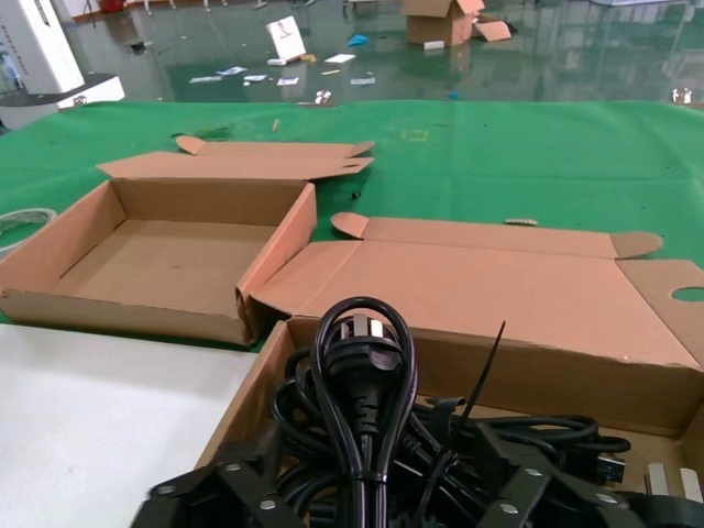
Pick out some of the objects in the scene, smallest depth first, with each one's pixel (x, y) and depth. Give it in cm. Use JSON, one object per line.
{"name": "black power cable", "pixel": [367, 455], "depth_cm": 16.9}
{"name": "open brown cardboard box", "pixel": [660, 413], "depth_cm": 24.4}
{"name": "open brown cardboard box", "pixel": [174, 244], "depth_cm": 46.1}
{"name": "white cable", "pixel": [33, 216], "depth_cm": 51.9}
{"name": "white machine", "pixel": [31, 32], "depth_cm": 246.8}
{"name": "blue plastic scrap", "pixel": [358, 40], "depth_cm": 453.0}

